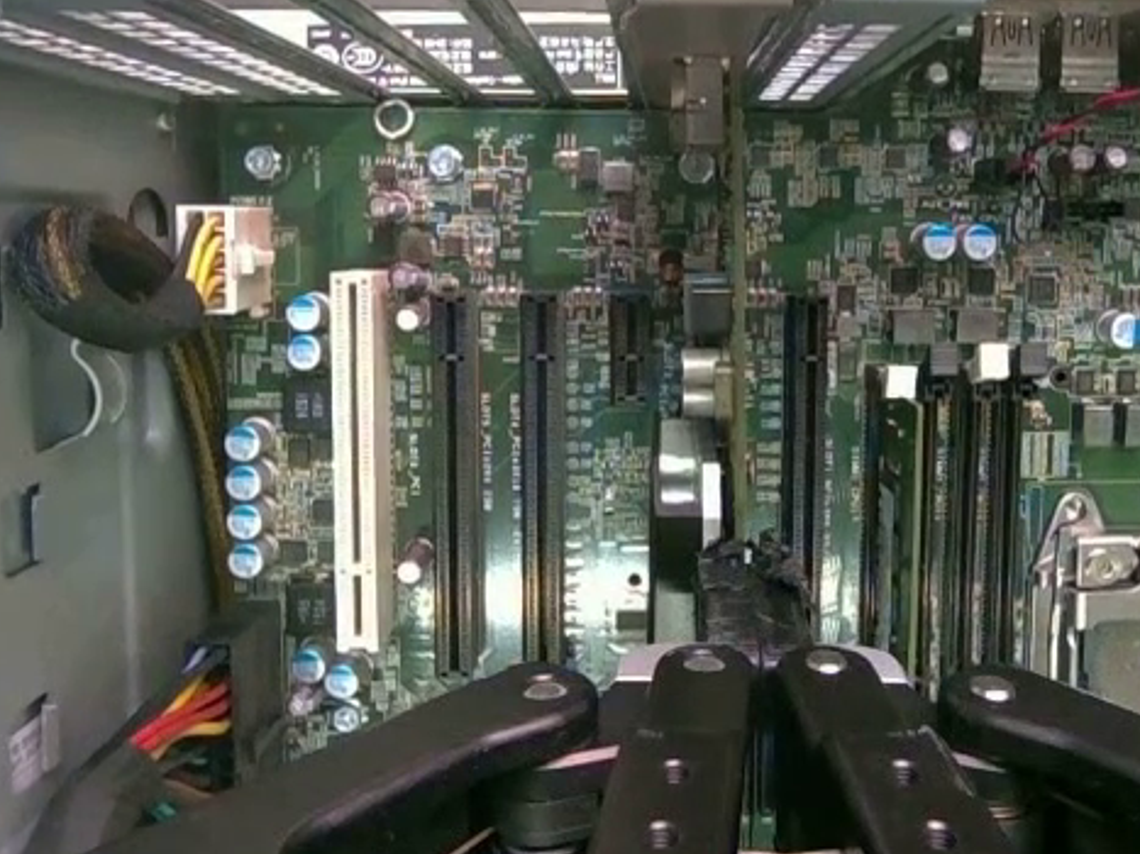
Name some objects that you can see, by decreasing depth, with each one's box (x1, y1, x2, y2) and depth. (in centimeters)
- black memory slot: [520, 295, 566, 664], 22.9 cm
- black memory slot: [430, 295, 483, 673], 22.8 cm
- black memory slot: [781, 295, 828, 595], 22.4 cm
- blue capacitor: [290, 639, 332, 686], 22.2 cm
- blue capacitor: [957, 222, 1001, 264], 22.0 cm
- blue capacitor: [227, 534, 278, 581], 21.9 cm
- blue capacitor: [225, 417, 276, 464], 21.9 cm
- blue capacitor: [286, 334, 325, 373], 21.8 cm
- white expansion slot: [330, 271, 395, 651], 21.6 cm
- white power connector: [176, 205, 276, 315], 20.5 cm

